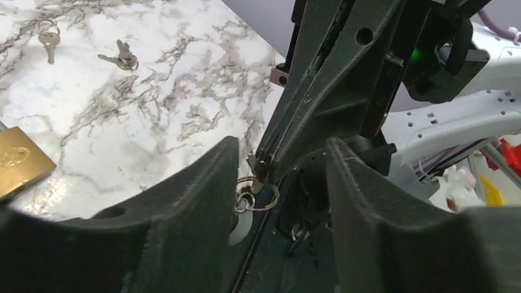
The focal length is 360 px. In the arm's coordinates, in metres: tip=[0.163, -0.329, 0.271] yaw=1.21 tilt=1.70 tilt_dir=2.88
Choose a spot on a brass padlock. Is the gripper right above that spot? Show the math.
Brass padlock: at (25, 163)
Spot straight below the gripper: (269, 155)
Gap right in the image ≈ -0.098 m
Gap up in the image ≈ 0.092 m (as if seen from straight overhead; perspective puts the point's pixel below the landing spot)
Image right, in the arm's axes = (cos(yaw), sin(yaw)) = (cos(1.21), sin(1.21)) = (0.353, 0.936)
Image up, in the arm's axes = (-sin(yaw), cos(yaw)) = (-0.936, 0.353)
Move = gap right · image right + gap up · image up = -0.098 · (0.353, 0.936) + 0.092 · (-0.936, 0.353) = (-0.121, -0.059) m
Goal = tip + move = (0.163, -0.329) + (-0.121, -0.059) = (0.042, -0.388) m
Length of the move = √((-0.121)² + (-0.059)²) = 0.135 m
Lined up (within 0.02 m)? 0.135 ≥ 0.02, so no
